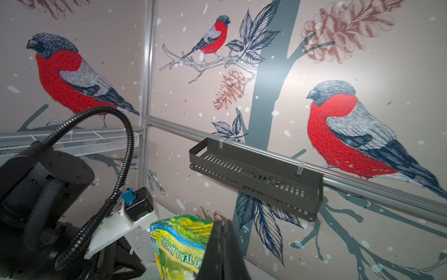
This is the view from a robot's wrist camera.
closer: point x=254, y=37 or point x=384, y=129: point x=384, y=129
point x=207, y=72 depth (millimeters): 652
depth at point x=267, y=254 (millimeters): 608
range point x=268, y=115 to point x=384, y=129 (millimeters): 310
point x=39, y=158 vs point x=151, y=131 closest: point x=39, y=158
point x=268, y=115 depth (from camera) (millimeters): 561
